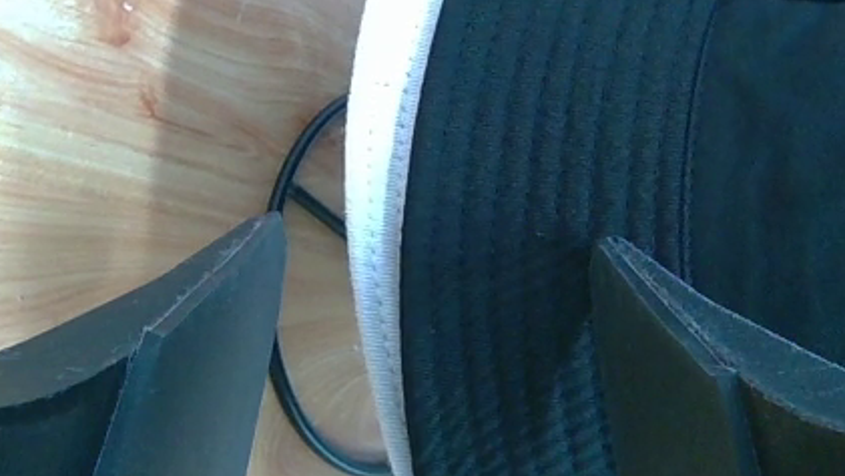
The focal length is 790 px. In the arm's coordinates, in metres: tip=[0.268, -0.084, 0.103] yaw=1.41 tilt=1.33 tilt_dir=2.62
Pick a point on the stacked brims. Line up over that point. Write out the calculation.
Stacked brims: pixel (446, 262)
Where the gripper would land: (435, 244)
Error right in the picture ~ 0.002 m
Error up in the picture ~ -0.004 m
Picture right, in the arm's axes = (cos(yaw), sin(yaw)) = (cos(1.41), sin(1.41)) = (0.160, 0.987)
Picture up, in the arm's axes = (-sin(yaw), cos(yaw)) = (-0.987, 0.160)
Move = error right * picture right + error up * picture up = 0.002 * (0.160, 0.987) + (-0.004) * (-0.987, 0.160) = (0.004, 0.001) m
Goal = tip + move = (0.268, -0.084) + (0.004, 0.001) = (0.272, -0.083) m
Length of the move = sqrt(0.004**2 + 0.001**2) = 0.004 m
Lined up before moving (within 0.02 m)? 0.004 < 0.02, so yes
